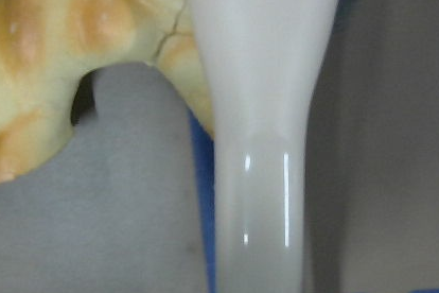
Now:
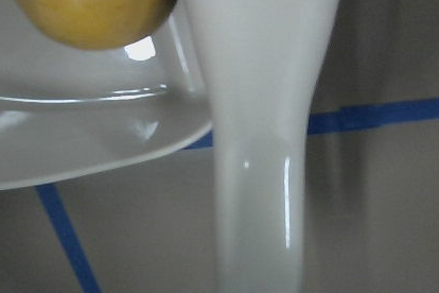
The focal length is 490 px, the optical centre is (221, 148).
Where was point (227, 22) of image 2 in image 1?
moved
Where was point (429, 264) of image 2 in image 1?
out of view
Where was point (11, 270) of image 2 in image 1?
out of view
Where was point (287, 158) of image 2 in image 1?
moved
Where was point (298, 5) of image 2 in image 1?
moved
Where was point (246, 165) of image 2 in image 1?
moved
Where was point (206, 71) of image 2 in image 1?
moved
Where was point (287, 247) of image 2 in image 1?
moved
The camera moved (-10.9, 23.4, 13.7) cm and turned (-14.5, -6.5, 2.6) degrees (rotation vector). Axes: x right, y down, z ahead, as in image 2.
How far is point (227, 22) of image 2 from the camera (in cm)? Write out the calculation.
In image 1: it moved, so can't triangulate
Depth: about 11.5 cm
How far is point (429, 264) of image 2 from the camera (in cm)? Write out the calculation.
In image 1: out of view, so can't triangulate
Depth: about 24.1 cm
